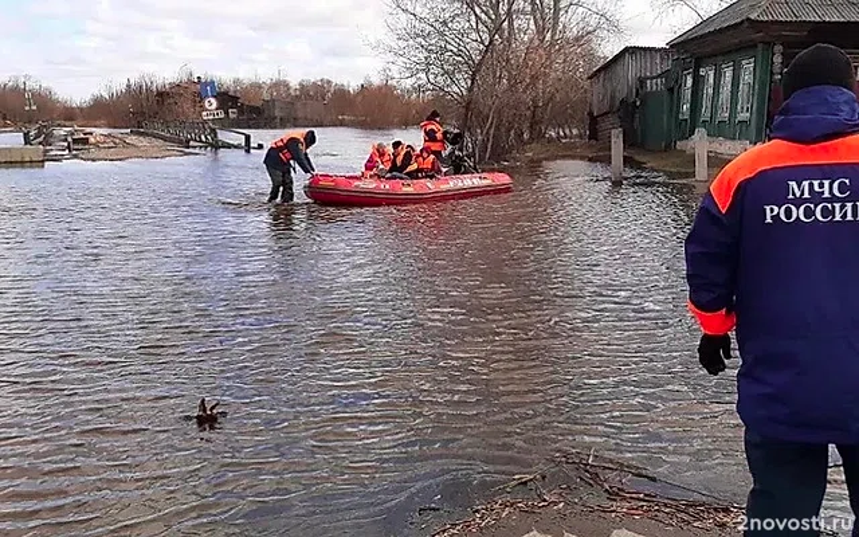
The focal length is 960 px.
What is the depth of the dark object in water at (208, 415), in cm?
590.6
